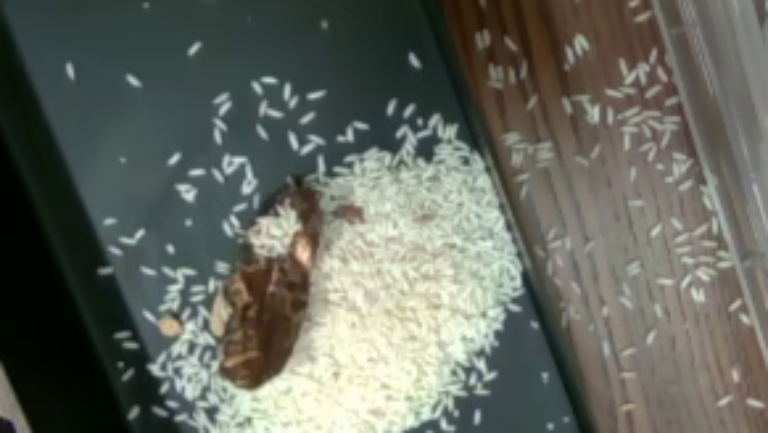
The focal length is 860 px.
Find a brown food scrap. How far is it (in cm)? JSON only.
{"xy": [270, 281], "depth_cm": 29.7}
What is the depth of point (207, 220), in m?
0.316
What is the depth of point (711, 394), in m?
0.310
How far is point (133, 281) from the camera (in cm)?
32.4
